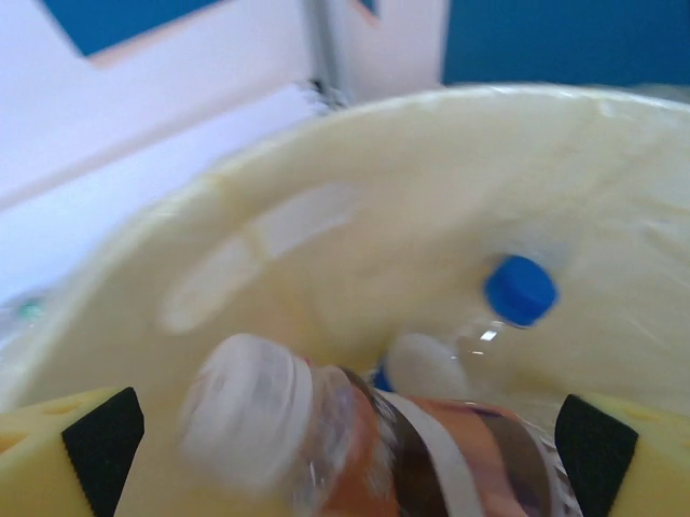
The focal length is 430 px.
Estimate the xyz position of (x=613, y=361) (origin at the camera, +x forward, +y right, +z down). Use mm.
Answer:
(199, 129, 49)

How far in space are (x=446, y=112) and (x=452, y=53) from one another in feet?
0.778

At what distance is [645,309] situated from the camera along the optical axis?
164 millimetres

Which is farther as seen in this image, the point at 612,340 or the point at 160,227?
the point at 612,340

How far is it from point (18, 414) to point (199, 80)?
538mm

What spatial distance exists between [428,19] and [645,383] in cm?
30.4

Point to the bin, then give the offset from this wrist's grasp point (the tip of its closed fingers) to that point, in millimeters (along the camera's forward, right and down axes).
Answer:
(323, 151), offset (55, -8, -71)

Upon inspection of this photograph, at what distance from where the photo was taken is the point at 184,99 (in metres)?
0.544

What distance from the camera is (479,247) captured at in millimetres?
192

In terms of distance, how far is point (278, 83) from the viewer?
59.2 cm

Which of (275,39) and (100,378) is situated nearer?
(100,378)

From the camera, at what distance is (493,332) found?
0.779 feet

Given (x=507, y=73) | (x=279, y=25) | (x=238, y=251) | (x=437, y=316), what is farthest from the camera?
(x=279, y=25)

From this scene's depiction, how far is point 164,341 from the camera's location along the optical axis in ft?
0.525

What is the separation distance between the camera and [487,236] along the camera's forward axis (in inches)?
7.30

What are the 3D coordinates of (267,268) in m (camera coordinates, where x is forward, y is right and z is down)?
(0.186, -0.033, 0.004)

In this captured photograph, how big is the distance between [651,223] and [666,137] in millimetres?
33

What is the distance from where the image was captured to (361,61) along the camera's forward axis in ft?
1.686

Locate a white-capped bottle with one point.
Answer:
(442, 469)

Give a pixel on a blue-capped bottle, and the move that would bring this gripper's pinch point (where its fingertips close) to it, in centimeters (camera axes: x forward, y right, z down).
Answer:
[520, 289], offset (9.4, 7.8, -2.0)
